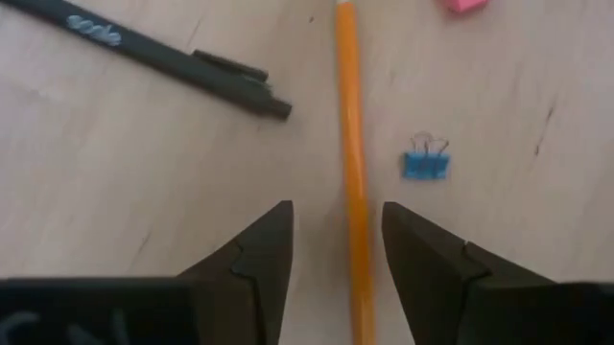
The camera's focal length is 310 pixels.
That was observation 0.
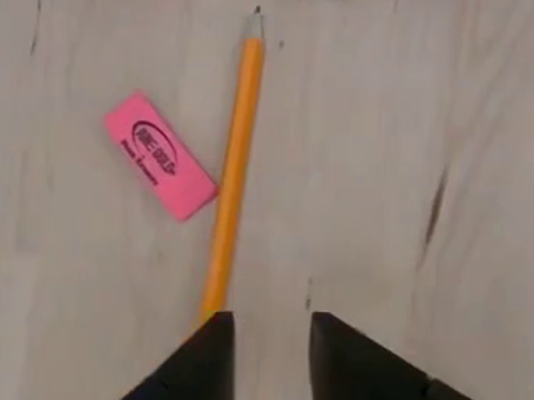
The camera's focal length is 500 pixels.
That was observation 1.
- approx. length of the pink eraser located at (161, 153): 0.050 m.
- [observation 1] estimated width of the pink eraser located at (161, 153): 0.019 m.
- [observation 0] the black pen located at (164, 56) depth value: 0.105 m.
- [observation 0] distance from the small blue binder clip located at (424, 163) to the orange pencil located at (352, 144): 0.027 m.
